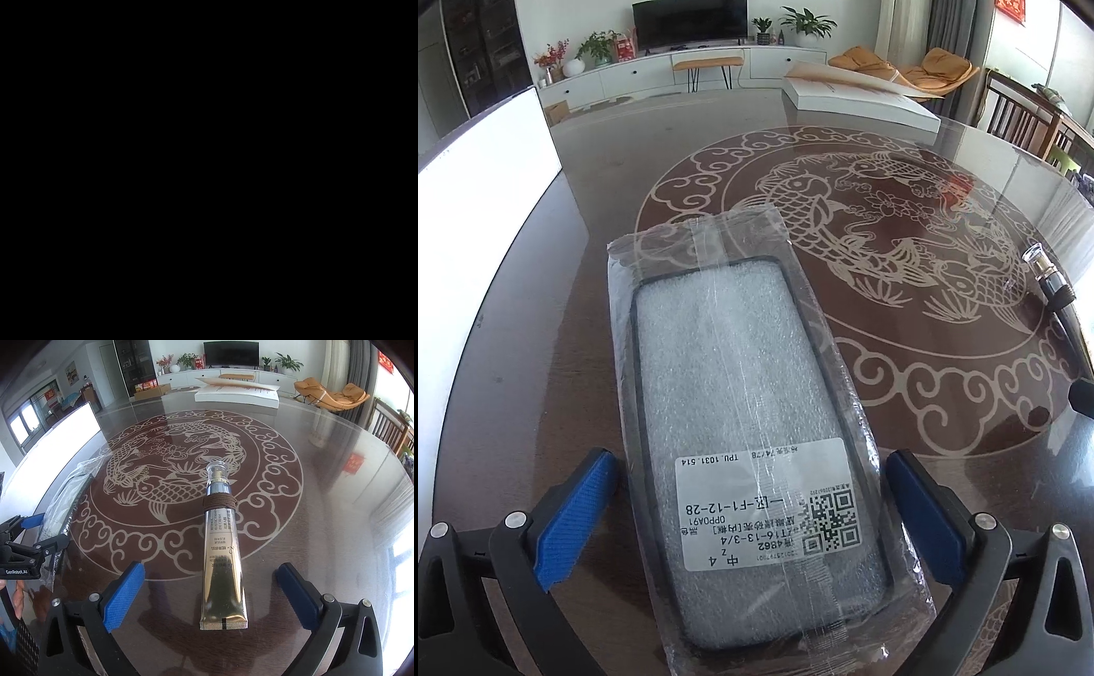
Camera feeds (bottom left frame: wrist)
Does the gold eye-cream tube @ (222, 555) lie farther from the camera than pixel (280, 404)? no
Does the white flat box @ (238, 397) lie farther from the camera than pixel (304, 577)? yes
Does pixel (236, 420) lie farther from the camera than pixel (104, 500)? yes
Does pixel (137, 433) lie farther from the camera than pixel (311, 498)? yes
What's the camera depth reading for pixel (197, 615) in centimeters? A rough figure will do. Answer in a sentence. It's 10 centimeters away.
Checking: how far is the gold eye-cream tube @ (222, 555) from pixel (137, 433) in centimeters? A rough figure will do. Answer in a sentence. The distance is about 29 centimeters.
